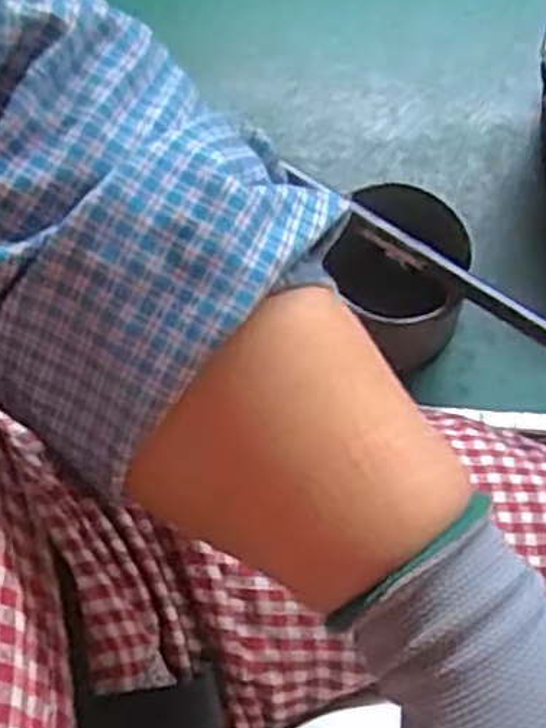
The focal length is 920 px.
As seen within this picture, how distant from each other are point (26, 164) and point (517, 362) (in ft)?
0.950

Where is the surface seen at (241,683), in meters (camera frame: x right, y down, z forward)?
(-0.013, 0.126, 0.355)

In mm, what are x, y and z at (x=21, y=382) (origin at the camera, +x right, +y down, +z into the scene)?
(-66, 6, 253)

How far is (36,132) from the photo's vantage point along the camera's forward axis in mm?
240

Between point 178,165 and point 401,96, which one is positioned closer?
point 178,165

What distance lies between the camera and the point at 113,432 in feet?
0.808

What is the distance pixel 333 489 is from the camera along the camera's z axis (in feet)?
0.775

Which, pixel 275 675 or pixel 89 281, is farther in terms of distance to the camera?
pixel 275 675

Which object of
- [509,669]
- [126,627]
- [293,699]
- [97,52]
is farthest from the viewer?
[293,699]

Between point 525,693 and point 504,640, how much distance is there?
0.014m

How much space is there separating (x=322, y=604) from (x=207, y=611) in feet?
0.392

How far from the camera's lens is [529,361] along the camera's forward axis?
0.459 metres

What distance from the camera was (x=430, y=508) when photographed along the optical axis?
235 millimetres

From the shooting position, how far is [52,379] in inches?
9.77

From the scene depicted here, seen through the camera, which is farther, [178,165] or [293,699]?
[293,699]

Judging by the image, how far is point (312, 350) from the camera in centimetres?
24.6

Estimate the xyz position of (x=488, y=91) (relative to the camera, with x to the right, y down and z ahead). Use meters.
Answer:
(0.120, -0.149, 0.516)

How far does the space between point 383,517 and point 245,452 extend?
0.040m

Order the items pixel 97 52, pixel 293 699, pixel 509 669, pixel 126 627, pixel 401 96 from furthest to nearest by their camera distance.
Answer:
pixel 401 96 > pixel 293 699 > pixel 126 627 > pixel 97 52 > pixel 509 669

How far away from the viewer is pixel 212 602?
13.86 inches

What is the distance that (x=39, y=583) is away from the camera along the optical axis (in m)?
0.269

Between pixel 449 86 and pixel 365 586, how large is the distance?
370 mm
